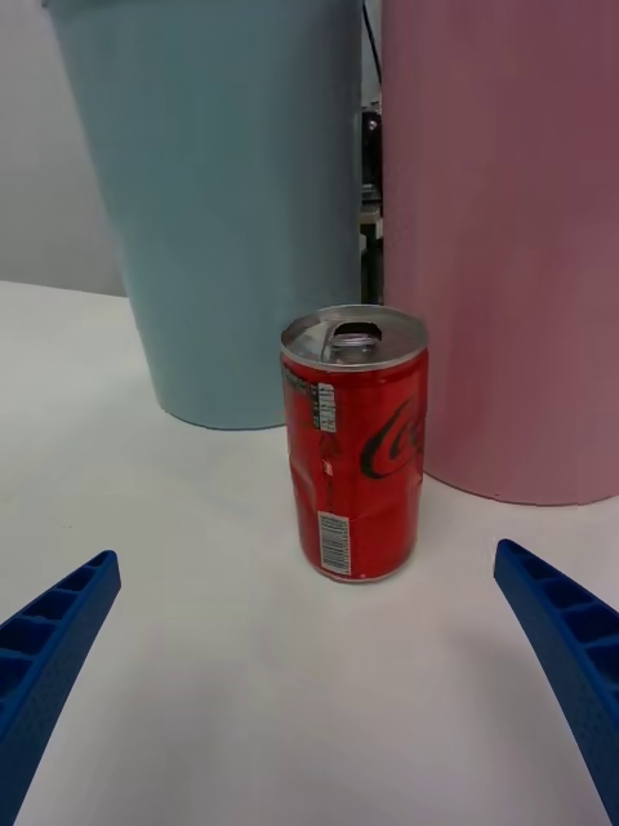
(1) For my lab report, what is the width of the small red aluminum can? (Unit: millimeters) Just the number.
Solution: 50
(2) Could you tell me how long the small red aluminum can is in the real world? (Unit: millimeters) Just the number.
Solution: 111
(3) Camera-to-small red aluminum can range? (Unit: millimeters) Just the number.
Solution: 170
(4) How far from the camera would you say the pink bin @ (510,234) is? (Unit: millimeters) Just the number.
Solution: 182
